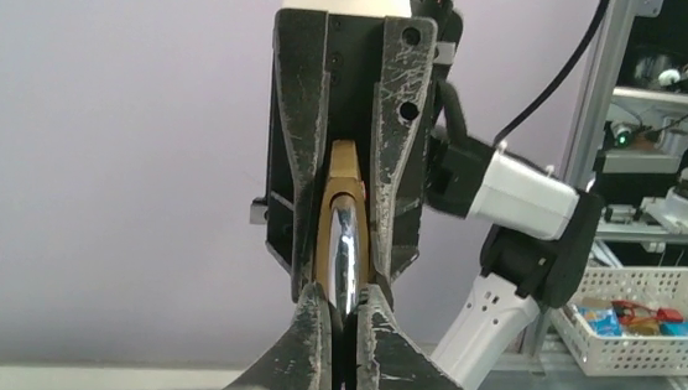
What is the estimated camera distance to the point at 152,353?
33.75 inches

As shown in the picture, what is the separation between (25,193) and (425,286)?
1.939 feet

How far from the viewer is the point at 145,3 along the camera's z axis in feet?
2.106

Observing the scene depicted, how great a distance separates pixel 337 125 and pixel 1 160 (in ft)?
2.275

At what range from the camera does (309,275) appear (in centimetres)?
16.5

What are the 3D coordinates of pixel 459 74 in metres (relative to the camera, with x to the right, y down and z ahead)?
(0.145, -0.149, 0.675)

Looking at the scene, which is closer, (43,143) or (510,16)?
(510,16)

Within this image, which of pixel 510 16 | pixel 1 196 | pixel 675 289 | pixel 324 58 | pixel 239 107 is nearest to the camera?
pixel 324 58

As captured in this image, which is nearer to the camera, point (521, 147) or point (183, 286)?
point (521, 147)

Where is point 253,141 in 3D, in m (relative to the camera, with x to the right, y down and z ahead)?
(-0.120, -0.069, 0.712)

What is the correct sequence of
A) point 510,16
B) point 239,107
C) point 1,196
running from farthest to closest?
point 1,196, point 239,107, point 510,16

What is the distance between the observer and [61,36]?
0.656 meters

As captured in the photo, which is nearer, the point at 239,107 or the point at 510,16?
the point at 510,16

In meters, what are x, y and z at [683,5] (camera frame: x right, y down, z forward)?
(0.460, -0.255, 0.725)

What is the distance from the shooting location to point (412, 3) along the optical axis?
281mm

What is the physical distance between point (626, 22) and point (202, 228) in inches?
23.98

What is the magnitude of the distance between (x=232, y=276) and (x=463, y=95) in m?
0.424

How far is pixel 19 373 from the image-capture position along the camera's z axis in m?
0.774

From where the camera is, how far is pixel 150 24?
65.1 cm

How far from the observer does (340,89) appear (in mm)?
204

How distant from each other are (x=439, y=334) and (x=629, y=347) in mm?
282

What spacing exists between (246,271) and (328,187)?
2.192ft

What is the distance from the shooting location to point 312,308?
120mm
